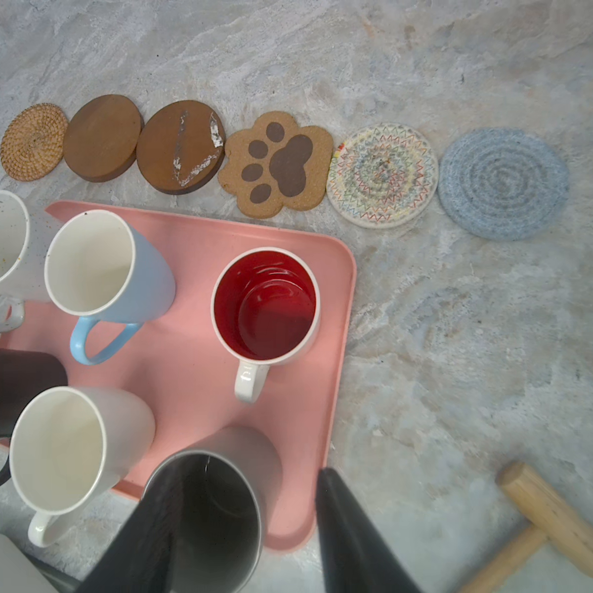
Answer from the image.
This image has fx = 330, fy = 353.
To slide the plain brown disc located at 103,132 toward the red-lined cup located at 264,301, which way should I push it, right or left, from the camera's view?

right

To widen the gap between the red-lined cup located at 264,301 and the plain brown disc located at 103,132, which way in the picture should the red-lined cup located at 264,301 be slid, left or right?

right

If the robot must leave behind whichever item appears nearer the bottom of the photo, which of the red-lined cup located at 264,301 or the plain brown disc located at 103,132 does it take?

the plain brown disc

